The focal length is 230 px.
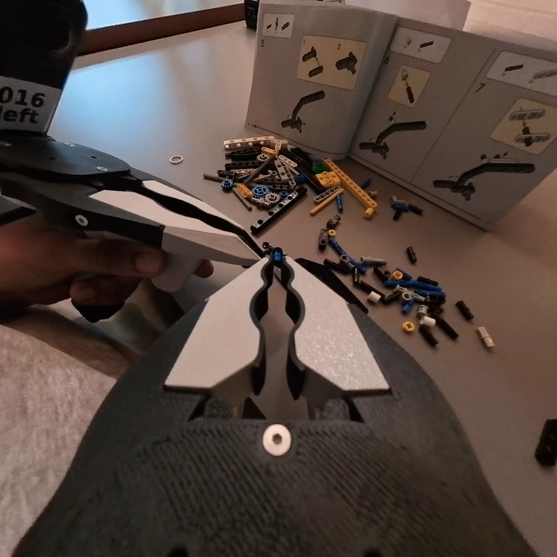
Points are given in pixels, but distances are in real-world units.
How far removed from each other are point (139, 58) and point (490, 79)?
2.083 feet

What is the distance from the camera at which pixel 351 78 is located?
0.244 meters

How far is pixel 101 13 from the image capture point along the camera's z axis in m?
0.574

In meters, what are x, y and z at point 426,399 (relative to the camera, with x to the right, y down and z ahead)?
(0.039, 0.032, 0.061)

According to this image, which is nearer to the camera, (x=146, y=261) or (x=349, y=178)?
(x=146, y=261)

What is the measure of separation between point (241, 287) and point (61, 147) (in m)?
0.154

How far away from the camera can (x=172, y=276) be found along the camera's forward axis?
0.160 m

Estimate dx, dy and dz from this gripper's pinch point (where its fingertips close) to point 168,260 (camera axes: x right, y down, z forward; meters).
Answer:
(-0.072, 0.002, 0.001)

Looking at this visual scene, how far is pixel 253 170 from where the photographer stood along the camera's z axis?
0.288m

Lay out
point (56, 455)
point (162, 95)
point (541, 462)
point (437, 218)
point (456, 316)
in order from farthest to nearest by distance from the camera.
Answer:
point (162, 95) → point (437, 218) → point (456, 316) → point (541, 462) → point (56, 455)

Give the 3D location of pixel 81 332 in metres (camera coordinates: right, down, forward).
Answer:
(-0.149, 0.041, 0.177)

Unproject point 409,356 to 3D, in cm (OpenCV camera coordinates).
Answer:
(4.1, 2.4, 7.3)

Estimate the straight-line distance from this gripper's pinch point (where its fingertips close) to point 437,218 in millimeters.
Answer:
206

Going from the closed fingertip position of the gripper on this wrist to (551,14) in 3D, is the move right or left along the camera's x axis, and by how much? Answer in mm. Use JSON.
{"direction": "right", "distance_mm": 200}

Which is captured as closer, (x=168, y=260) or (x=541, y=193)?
(x=168, y=260)

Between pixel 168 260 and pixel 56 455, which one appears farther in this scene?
pixel 168 260

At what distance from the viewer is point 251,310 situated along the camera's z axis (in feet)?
0.298

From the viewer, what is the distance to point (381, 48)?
0.754 feet

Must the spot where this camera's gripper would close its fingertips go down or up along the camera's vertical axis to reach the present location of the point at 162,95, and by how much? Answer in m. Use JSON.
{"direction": "up", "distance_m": 0.302}

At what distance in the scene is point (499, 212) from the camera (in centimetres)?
23.0

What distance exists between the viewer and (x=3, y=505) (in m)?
0.084

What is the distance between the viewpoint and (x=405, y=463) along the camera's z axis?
0.047m

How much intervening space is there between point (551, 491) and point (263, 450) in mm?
203

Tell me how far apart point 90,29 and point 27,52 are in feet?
2.109

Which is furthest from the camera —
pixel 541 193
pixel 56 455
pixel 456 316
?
pixel 541 193

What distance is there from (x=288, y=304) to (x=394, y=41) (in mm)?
293

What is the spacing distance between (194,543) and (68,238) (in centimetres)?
16.4
